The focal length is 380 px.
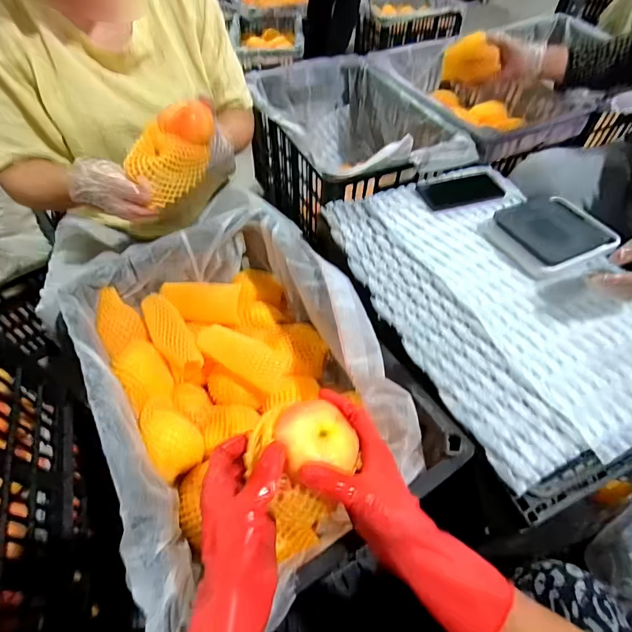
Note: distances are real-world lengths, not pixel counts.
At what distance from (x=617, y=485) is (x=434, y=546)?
29.59 inches

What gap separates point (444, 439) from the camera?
1.353 feet

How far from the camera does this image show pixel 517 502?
1.423 ft

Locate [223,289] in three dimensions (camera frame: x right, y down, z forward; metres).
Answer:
(-0.155, -0.044, 0.638)

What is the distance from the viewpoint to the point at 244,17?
6.783 feet

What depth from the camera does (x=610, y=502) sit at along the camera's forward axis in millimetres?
820

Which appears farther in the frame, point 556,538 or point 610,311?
point 556,538

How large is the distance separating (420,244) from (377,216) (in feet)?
0.353

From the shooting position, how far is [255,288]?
679 millimetres

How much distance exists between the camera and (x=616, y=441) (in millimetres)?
462

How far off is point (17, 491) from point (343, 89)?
1.177 meters

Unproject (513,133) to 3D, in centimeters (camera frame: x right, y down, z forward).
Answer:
(44.1, -40.7, 85.5)

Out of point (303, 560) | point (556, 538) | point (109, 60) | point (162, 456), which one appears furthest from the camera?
point (556, 538)

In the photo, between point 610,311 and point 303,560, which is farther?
point 610,311

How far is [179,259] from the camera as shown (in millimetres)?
620

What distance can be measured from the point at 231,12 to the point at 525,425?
8.043 ft

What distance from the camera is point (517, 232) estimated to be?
64.2cm

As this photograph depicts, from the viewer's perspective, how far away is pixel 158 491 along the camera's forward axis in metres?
0.400

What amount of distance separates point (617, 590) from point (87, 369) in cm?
80.9

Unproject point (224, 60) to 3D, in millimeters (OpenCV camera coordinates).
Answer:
(-172, -479, 716)

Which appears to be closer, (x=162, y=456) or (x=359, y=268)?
(x=162, y=456)

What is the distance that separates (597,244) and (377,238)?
0.374 m

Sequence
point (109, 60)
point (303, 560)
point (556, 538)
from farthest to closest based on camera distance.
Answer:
point (556, 538)
point (109, 60)
point (303, 560)
